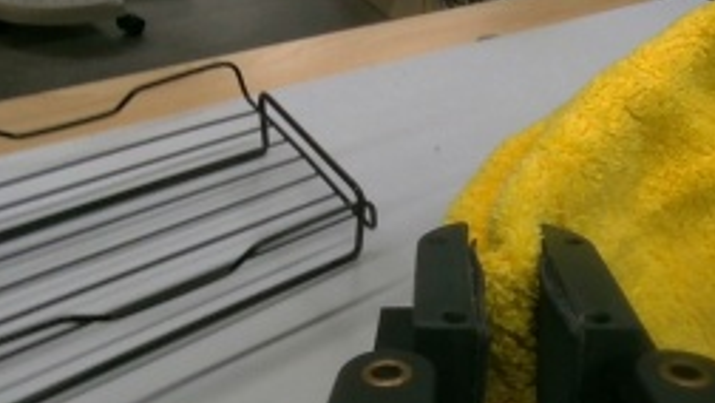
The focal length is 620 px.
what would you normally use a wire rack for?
it's normally used to hold or organize things like dishes or other household items.
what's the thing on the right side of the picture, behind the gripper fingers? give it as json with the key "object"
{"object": "yellow cloth"}
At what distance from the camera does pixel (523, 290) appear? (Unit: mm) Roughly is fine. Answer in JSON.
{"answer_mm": 92}
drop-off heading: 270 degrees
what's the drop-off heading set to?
the drop-off heading is 270 degrees.
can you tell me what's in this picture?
a black two-finger gripper is at a fuzzy yellow cloth on a pale table, with a black wire rack off to the left.
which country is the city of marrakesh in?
morocco
